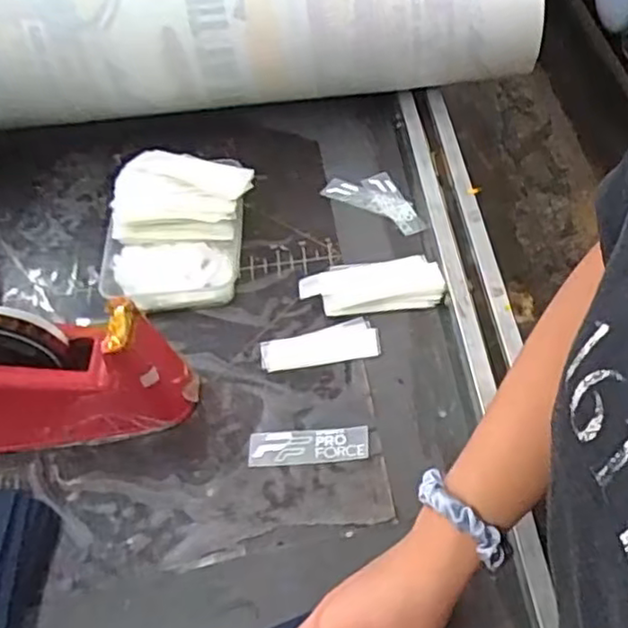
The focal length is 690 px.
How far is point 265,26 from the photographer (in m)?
0.679

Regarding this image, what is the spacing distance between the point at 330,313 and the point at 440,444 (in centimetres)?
16.2

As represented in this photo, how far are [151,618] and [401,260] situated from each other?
1.191ft

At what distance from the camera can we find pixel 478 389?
21.64 inches

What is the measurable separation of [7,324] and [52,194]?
0.277 meters

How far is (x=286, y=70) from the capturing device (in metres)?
0.722

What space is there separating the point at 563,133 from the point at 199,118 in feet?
5.322

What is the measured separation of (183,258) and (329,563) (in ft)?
1.039

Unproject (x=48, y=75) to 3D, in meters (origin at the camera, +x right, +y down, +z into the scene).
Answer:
(-0.240, -0.221, 0.708)

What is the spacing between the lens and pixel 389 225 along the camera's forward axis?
70.7cm

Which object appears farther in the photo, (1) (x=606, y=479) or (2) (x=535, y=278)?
(2) (x=535, y=278)

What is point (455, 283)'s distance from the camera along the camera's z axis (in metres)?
0.616

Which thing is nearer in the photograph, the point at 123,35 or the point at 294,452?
the point at 294,452

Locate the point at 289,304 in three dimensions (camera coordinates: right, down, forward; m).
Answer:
(-0.018, -0.008, 0.651)

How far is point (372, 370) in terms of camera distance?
0.598 meters

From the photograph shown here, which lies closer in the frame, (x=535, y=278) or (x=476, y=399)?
(x=476, y=399)

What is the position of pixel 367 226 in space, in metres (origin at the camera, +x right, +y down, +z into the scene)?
(0.059, -0.088, 0.711)

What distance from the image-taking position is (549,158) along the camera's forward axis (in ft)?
6.625

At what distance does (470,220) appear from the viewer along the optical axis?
0.661 meters

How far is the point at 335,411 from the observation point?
1.897ft

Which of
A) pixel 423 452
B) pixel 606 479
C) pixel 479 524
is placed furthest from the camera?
pixel 423 452

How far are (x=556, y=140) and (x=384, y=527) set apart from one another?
1853 mm

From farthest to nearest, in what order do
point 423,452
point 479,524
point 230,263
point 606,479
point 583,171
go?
point 583,171 → point 230,263 → point 423,452 → point 479,524 → point 606,479
